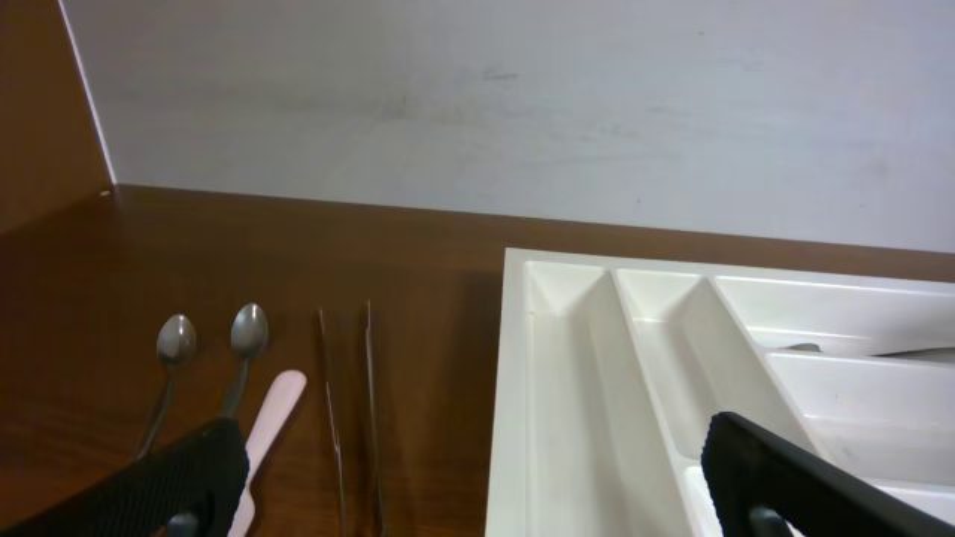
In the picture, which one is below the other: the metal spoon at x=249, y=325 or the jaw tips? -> The jaw tips
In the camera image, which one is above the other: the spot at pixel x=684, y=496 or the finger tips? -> The finger tips
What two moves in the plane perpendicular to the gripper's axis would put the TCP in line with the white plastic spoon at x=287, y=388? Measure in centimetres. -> Left: 13.3 cm / down: 14.9 cm
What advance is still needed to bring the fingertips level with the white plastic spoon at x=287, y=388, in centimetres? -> Roughly 19.3 cm
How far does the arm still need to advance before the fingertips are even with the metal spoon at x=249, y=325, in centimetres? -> Roughly 24.4 cm
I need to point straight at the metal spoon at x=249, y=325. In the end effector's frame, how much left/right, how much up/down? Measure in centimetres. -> Left: 17.7 cm / down: 13.1 cm
